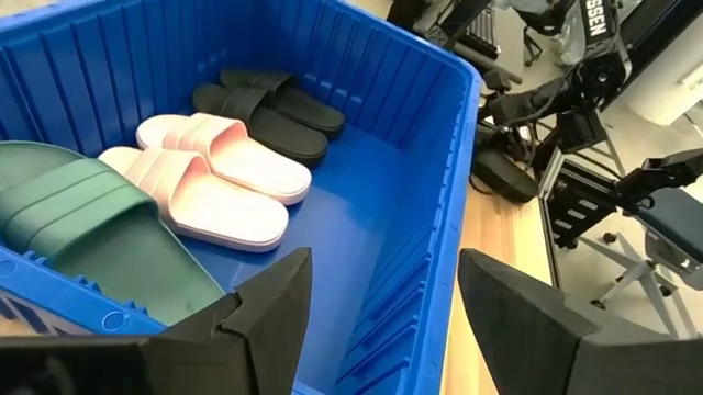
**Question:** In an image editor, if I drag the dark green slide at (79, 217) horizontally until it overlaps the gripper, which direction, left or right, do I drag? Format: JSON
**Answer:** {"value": "right"}

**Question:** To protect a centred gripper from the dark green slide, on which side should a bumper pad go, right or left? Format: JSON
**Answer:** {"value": "left"}

